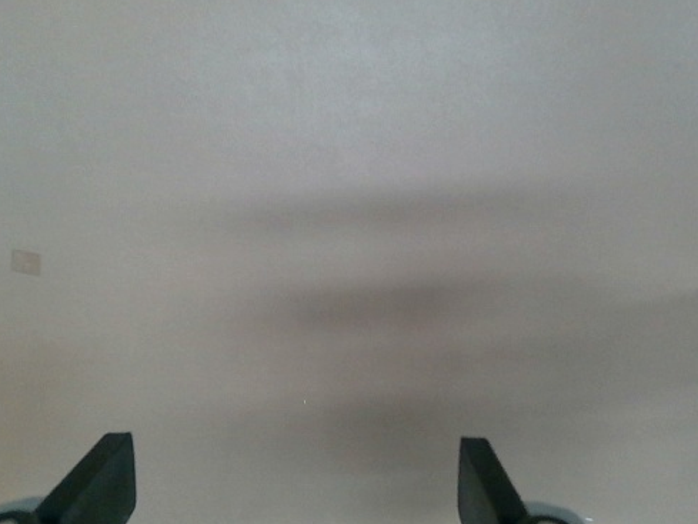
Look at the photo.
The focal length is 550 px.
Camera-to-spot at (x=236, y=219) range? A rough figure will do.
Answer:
~50 centimeters
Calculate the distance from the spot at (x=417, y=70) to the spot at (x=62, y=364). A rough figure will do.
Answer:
~44 centimeters
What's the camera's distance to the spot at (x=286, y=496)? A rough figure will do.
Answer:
~57 centimeters
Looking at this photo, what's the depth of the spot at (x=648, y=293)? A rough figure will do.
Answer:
~51 centimeters
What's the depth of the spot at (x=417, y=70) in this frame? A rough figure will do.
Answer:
~47 centimeters
